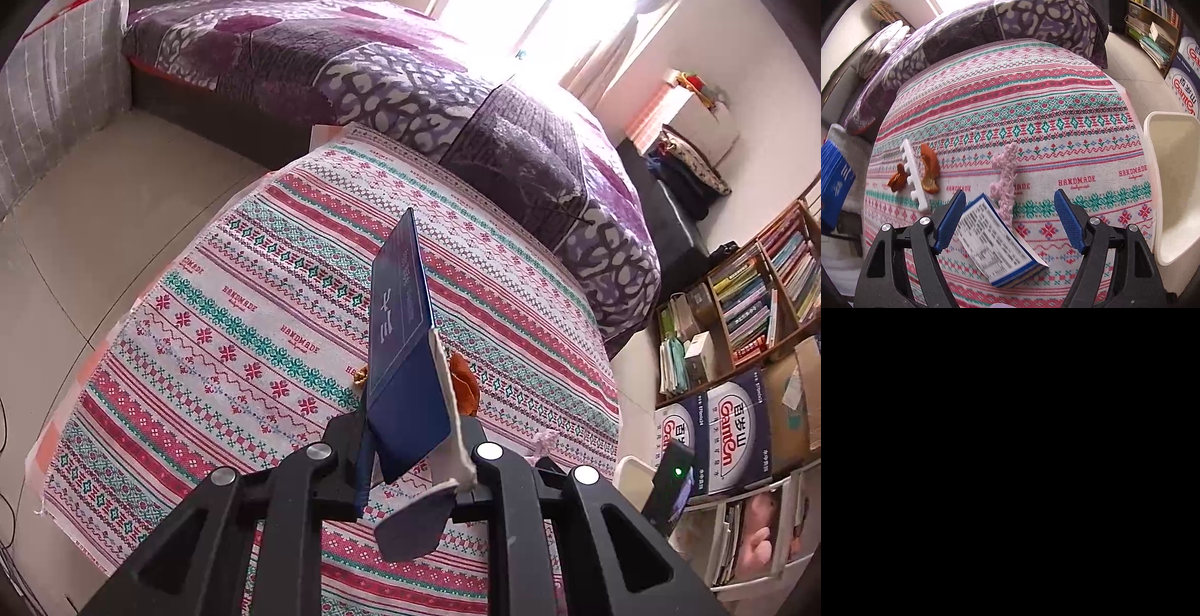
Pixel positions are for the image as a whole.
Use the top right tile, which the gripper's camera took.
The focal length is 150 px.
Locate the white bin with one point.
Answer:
[1171,179]

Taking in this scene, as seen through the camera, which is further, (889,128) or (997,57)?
(889,128)

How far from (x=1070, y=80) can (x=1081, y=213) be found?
0.588ft

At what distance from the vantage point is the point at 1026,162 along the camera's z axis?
0.524 ft

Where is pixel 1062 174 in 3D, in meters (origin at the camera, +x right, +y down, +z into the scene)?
(0.054, 0.020, 0.143)

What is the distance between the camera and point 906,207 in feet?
0.611

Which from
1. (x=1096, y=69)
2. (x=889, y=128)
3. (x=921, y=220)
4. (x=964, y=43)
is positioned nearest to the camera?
(x=921, y=220)

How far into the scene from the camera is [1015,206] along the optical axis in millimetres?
146

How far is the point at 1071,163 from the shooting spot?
14.3 cm

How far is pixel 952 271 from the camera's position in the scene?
13.3 centimetres

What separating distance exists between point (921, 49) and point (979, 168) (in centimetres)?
46.7

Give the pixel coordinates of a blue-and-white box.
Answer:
[996,239]

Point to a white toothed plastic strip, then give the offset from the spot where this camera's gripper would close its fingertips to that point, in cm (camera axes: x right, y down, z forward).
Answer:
(912, 172), offset (-15.2, -0.9, 5.7)

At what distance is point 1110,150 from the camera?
0.443 ft

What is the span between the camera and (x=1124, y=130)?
134 millimetres

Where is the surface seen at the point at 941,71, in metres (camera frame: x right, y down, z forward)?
(-0.167, -0.202, 0.284)

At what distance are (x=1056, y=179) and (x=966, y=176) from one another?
0.106m

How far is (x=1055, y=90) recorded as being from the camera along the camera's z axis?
0.178 metres

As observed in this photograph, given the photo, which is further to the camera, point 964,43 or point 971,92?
point 964,43

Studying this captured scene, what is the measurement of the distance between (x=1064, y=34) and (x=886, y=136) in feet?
1.773
